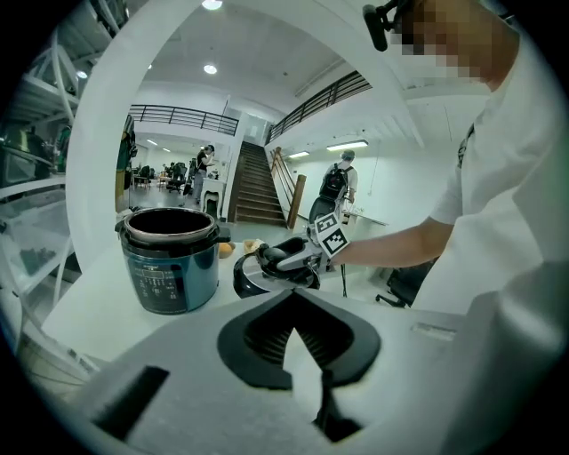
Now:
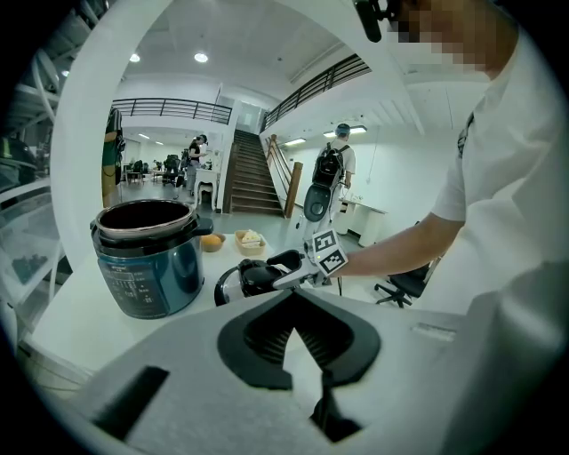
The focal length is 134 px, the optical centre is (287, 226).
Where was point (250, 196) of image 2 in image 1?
[254, 207]
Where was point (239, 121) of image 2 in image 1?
[246, 133]
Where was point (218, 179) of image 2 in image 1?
[224, 189]
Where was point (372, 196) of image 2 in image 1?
[373, 208]
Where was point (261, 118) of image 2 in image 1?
[267, 131]
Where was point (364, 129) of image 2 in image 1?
[366, 143]
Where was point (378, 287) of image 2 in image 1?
[379, 298]
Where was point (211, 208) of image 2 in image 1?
[216, 217]
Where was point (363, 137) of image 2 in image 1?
[364, 151]
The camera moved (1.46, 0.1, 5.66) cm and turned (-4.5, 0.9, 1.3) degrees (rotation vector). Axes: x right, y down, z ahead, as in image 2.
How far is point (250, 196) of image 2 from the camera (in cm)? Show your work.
Same point in image 1: (254, 207)
Lens distortion: small
Corrected for the turn = (254, 207) rotated by (4.5, -0.9, -1.3) degrees = (251, 197)
Parallax in x = 251 - 250 = 1 px, too small to triangulate
Estimated depth ≈ 307.2 cm
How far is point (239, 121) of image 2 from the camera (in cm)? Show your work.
Same point in image 1: (246, 133)
Lens distortion: too large to triangulate
Estimated depth ≈ 499.0 cm
